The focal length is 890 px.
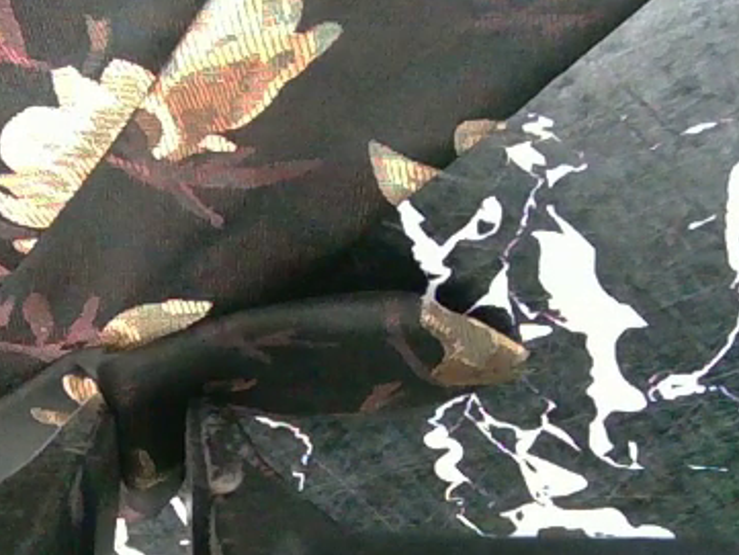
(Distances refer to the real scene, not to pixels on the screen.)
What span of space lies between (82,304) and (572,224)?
73 millimetres

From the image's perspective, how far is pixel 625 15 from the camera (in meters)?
0.115

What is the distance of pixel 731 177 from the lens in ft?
0.425

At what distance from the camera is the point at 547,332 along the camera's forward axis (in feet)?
0.469

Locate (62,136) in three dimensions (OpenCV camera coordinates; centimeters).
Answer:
(-4.2, -2.0, 11.8)

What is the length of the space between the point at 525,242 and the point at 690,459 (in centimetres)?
5.3

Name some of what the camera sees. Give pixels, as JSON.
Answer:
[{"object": "tie", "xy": [146, 117]}]

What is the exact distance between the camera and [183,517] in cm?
16.4

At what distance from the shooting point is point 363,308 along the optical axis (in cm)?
13.4

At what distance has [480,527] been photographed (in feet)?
0.548

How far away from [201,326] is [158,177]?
0.026 metres

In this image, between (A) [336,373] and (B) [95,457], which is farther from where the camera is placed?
(A) [336,373]

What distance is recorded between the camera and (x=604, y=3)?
0.374ft

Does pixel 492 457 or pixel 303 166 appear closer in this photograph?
pixel 303 166

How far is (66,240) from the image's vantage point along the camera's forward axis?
0.417 ft

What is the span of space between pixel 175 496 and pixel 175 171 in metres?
0.070

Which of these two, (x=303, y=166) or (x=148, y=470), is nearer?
(x=303, y=166)

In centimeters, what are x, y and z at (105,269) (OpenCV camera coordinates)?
(-4.0, -0.1, 13.0)
